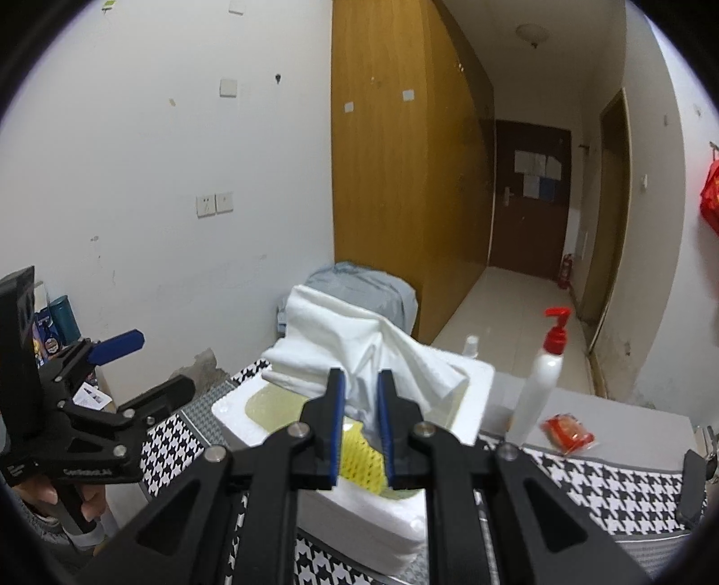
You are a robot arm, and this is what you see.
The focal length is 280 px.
How much greater is the camera distance to the surface at (126,243) than to the red packet at (569,432)?

It's 41.1 centimetres deeper.

Camera-to-folded white towel at (355,347) range?

Approximately 12.8 centimetres.

Depth reading at the surface at (326,483)?

6.5 centimetres.

What's the camera depth reading for the surface at (196,369)?

104.3 centimetres from the camera.

How far into the scene is the surface at (387,305), counting from the camera?

129.4 centimetres or so.

Quick one: the surface at (287,102) or the surface at (301,275), which is farther out from the camera?

The surface at (301,275) is the farther one.

How far is the folded white towel at (355,347) to the red packet at (569,432)?

Close to 36.7 centimetres.

